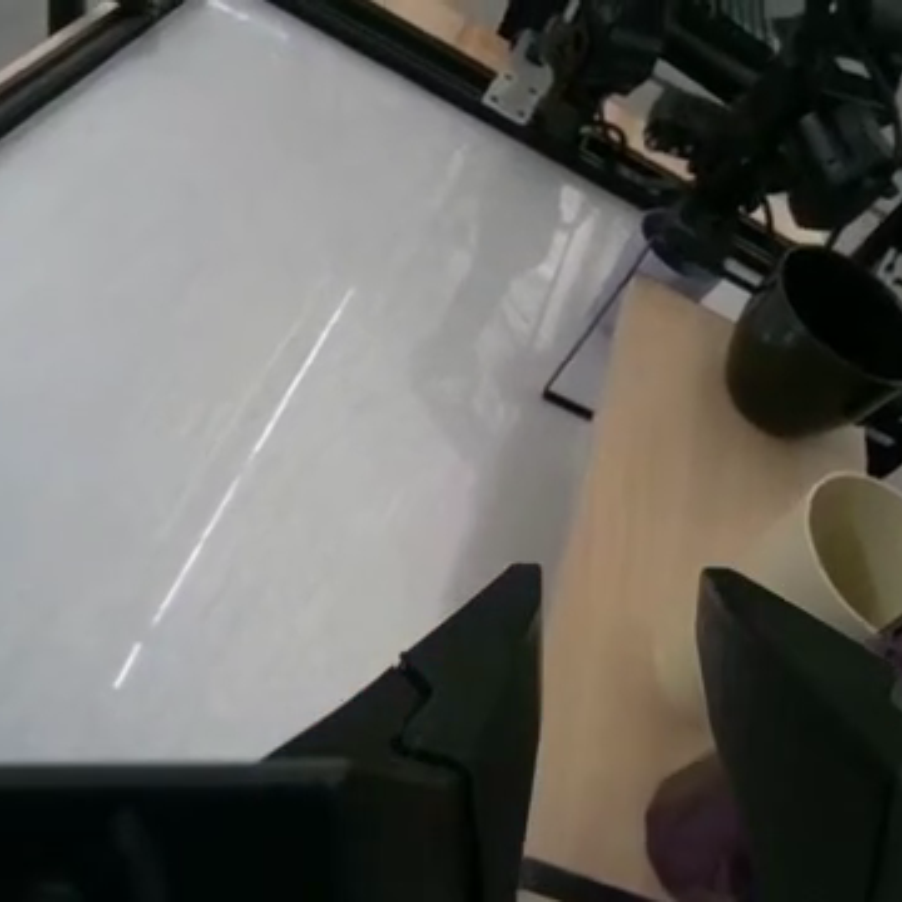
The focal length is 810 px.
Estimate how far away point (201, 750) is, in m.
0.425
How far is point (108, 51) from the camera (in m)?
0.666
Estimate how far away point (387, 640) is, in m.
0.492
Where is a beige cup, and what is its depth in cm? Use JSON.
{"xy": [853, 559], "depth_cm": 33.2}
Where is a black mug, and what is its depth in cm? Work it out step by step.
Location: (813, 362)
Endpoints: (756, 293), (873, 410)
Apparent size = √((873 − 756)² + (410 − 293)²) = 165 px
Real size ≈ 9.4 cm
Distance from the camera = focal length × real size ÷ apparent size = 810 × 9.4 ÷ 165 = 46.1 cm
